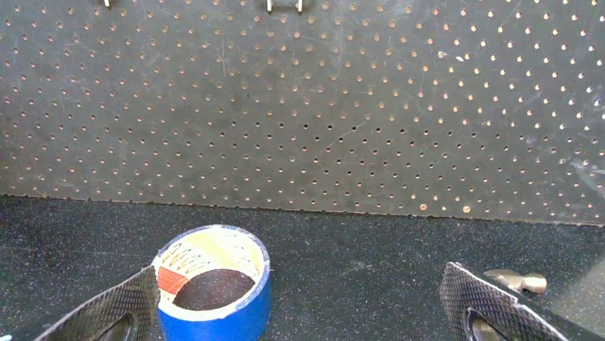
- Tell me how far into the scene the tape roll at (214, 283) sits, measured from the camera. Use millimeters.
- 278 mm.
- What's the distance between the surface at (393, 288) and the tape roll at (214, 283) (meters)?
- 0.16 m.
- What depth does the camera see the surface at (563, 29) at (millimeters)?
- 289 mm.
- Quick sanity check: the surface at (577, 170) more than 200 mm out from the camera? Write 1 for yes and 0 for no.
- 1
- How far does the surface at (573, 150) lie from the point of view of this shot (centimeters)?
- 33 cm.
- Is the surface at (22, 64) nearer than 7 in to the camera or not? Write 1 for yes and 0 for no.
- 0
